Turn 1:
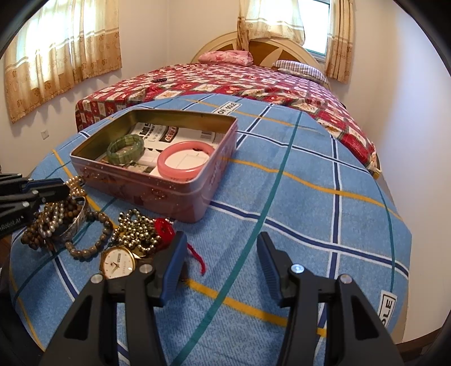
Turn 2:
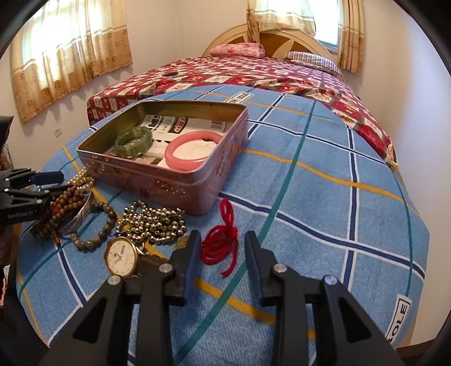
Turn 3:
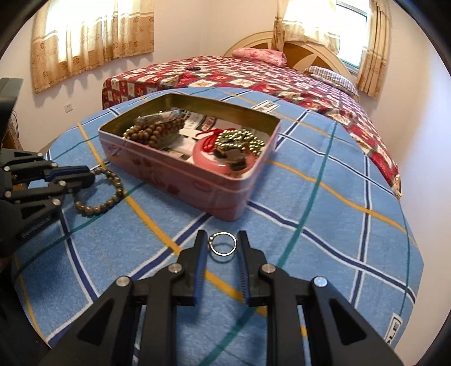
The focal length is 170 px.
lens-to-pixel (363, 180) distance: 19 cm.
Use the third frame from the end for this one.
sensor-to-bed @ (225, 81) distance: 62 cm.
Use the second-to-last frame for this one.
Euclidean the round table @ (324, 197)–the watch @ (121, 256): 19 cm.
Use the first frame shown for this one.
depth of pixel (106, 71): 133 cm.
